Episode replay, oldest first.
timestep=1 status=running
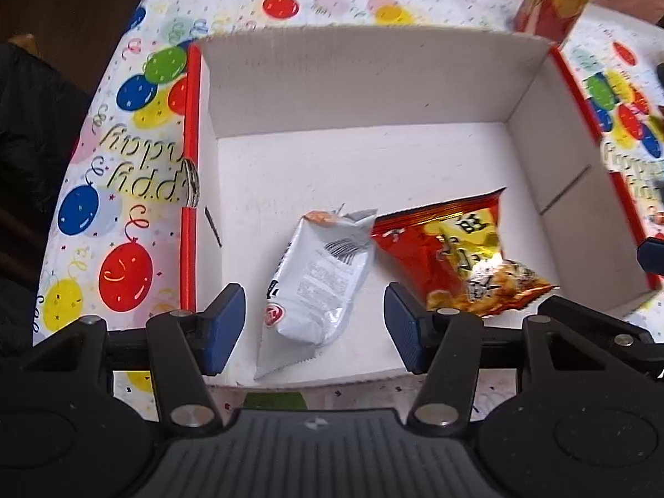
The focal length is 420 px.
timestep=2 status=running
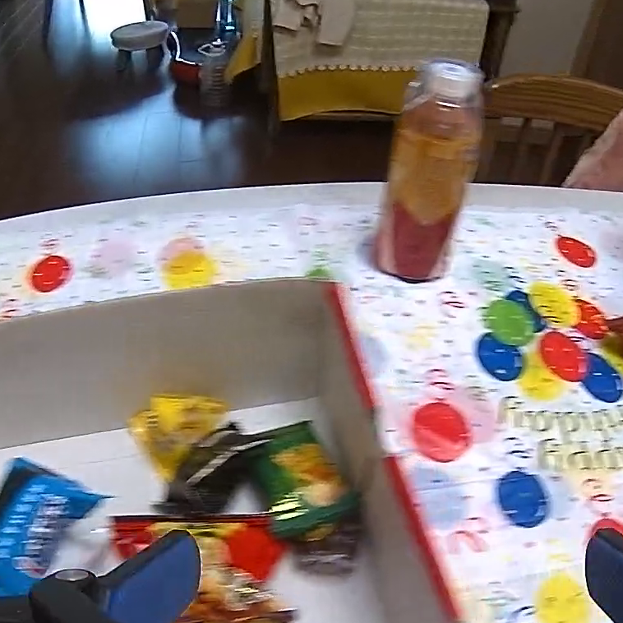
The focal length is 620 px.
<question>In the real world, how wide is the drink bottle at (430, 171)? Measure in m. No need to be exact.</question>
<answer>0.06 m</answer>
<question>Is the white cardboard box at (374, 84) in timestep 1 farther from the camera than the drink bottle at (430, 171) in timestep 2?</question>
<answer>nope</answer>
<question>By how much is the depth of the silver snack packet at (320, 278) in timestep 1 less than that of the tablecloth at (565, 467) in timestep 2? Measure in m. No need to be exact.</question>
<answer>0.16 m</answer>
